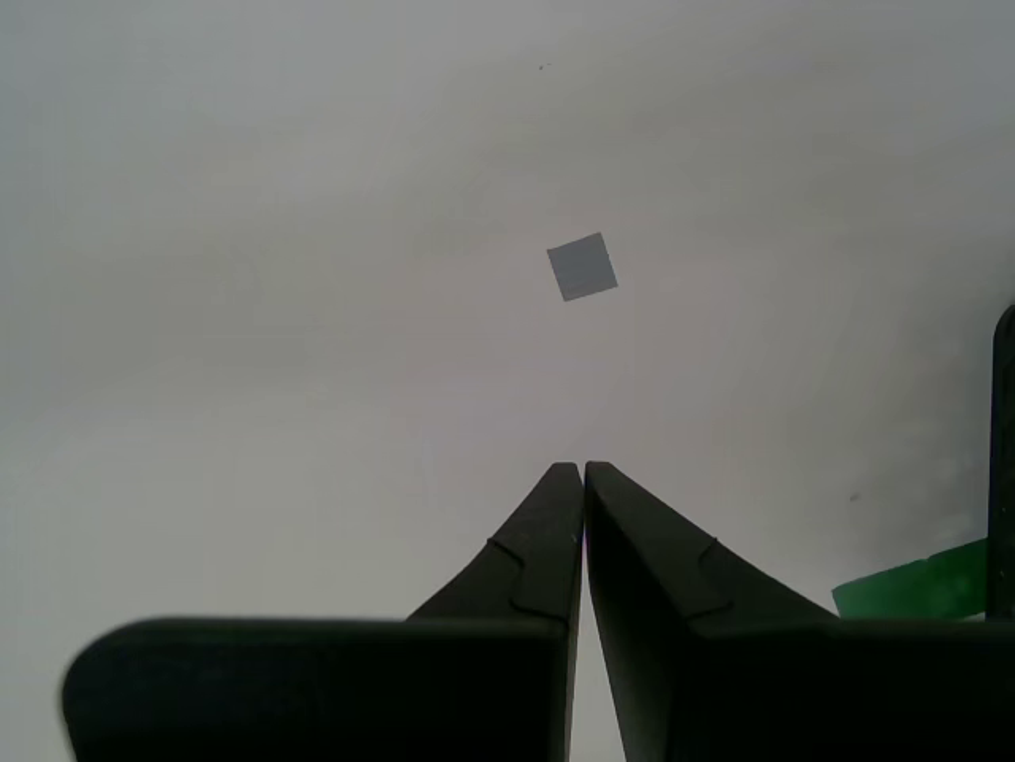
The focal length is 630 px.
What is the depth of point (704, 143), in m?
0.258
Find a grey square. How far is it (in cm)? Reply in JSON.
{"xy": [579, 262], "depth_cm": 25.4}
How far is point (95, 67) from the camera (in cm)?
26.8
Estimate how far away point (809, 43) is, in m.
0.261
